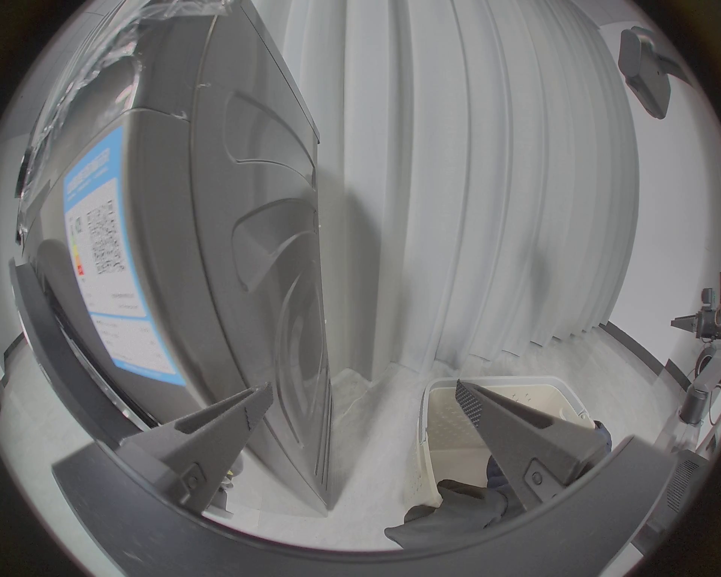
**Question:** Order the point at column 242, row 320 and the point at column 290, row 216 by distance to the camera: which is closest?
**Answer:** The point at column 242, row 320.

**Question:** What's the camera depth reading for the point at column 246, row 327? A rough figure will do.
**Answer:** About 5 inches.

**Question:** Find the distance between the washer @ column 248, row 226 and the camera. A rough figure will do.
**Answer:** About 5 inches.

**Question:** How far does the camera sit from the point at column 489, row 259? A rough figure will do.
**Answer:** About 23 inches.

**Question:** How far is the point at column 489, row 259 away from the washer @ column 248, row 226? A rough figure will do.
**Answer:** About 28 inches.

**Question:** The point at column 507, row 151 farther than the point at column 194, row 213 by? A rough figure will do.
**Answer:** About 15 inches.

